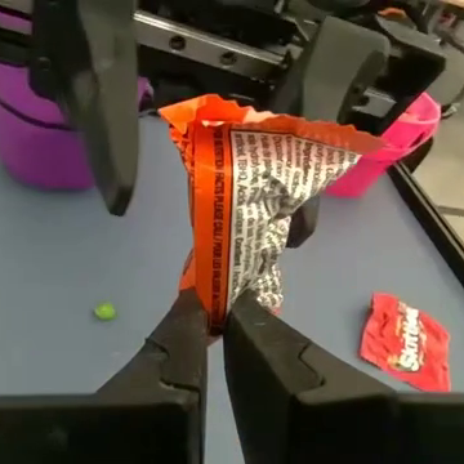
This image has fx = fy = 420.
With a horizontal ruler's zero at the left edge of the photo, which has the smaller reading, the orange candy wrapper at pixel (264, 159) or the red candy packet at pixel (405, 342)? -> the orange candy wrapper
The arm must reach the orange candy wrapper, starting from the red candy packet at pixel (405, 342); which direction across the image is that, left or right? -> left
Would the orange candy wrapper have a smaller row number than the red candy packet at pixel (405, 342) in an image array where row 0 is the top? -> yes
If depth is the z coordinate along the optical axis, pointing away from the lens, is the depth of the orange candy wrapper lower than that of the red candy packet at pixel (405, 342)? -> yes
